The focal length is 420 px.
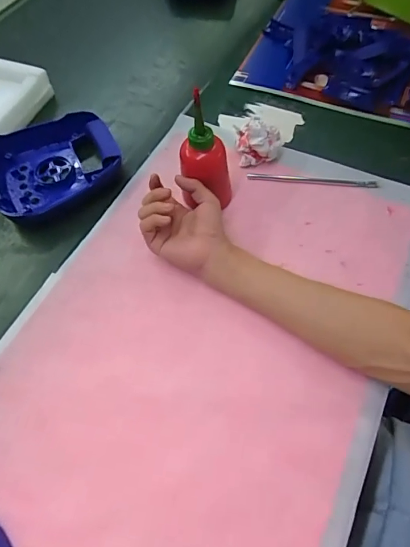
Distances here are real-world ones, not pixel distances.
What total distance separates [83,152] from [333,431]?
0.519 meters

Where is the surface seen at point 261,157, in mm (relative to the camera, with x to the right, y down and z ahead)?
(81, -166, 592)

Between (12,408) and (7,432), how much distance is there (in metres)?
0.024

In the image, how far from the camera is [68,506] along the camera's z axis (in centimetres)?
41.6

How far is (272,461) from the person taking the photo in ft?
1.421

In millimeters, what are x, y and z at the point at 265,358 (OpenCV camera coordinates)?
(68, 95, 482)

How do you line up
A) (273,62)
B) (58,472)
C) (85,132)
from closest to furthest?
1. (58,472)
2. (85,132)
3. (273,62)

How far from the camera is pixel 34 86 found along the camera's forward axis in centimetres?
70.3

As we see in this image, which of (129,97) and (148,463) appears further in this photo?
(129,97)

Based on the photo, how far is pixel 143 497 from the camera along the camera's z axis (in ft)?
1.386

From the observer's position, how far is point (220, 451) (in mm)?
443

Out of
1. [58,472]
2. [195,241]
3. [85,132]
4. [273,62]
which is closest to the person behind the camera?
[58,472]

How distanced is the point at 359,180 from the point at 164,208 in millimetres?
283

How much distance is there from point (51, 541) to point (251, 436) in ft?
0.666

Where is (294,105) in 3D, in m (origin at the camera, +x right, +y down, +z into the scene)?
(0.147, -0.277, 0.672)

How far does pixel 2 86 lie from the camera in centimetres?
71.5

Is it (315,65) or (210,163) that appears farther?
(315,65)

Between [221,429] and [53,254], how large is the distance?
31.4 centimetres

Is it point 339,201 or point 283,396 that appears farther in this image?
point 339,201

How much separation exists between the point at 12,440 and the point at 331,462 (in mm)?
317

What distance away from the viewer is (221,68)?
0.765m

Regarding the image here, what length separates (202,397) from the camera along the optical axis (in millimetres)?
470

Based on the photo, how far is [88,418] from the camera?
0.459 metres
